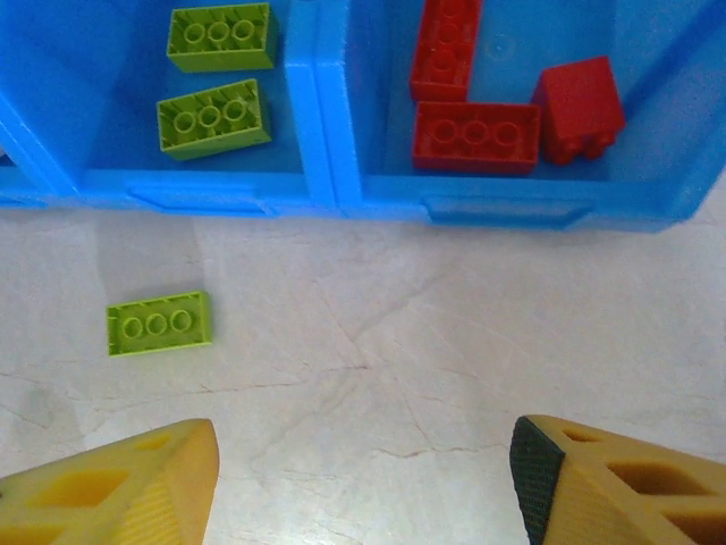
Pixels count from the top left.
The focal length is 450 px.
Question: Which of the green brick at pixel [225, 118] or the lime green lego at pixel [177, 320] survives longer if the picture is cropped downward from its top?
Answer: the lime green lego

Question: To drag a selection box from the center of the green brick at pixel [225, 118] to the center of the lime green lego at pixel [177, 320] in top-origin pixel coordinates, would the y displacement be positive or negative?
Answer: positive

